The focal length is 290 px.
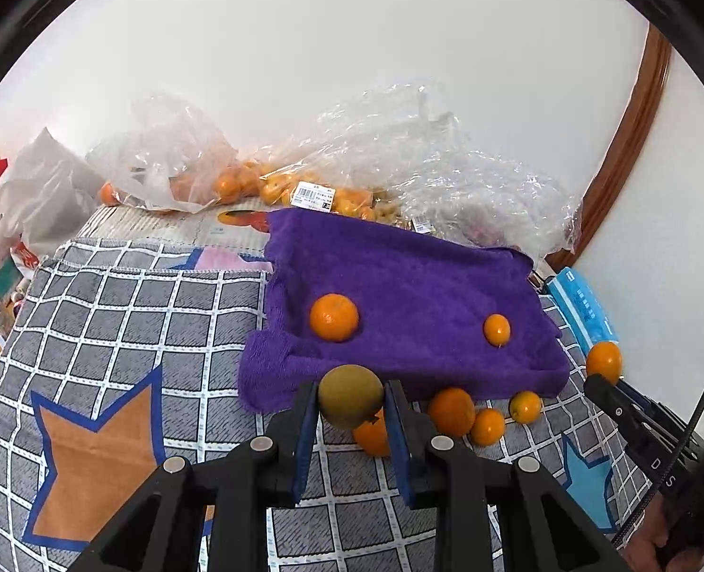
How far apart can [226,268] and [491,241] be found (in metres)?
0.39

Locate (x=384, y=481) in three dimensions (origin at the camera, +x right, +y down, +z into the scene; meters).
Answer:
(0.023, 0.135, 0.169)

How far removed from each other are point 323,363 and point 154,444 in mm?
131

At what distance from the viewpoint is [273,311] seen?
20.7cm

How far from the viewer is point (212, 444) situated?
15.1cm

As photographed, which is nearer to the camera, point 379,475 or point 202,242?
point 379,475

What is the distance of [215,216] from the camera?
331 millimetres

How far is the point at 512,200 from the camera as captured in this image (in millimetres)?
350

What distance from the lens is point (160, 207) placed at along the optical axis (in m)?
0.28

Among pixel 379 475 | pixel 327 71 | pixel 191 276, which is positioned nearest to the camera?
pixel 379 475

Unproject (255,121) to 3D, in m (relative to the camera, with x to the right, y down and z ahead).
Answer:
(-0.145, -0.255, 0.378)

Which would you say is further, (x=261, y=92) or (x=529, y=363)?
(x=261, y=92)

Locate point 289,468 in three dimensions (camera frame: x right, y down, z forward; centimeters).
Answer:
(-1.7, 4.8, 6.5)

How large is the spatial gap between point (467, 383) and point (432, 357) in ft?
0.16

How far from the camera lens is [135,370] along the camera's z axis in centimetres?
17.0

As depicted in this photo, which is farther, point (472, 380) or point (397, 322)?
point (397, 322)

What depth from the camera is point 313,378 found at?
18.3cm

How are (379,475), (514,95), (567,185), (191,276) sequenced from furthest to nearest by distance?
1. (567,185)
2. (514,95)
3. (191,276)
4. (379,475)

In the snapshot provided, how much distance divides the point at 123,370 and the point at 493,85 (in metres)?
0.62

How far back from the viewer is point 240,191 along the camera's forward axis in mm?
376

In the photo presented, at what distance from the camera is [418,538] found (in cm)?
13.6

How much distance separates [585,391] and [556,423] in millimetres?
147

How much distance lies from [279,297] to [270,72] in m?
0.35
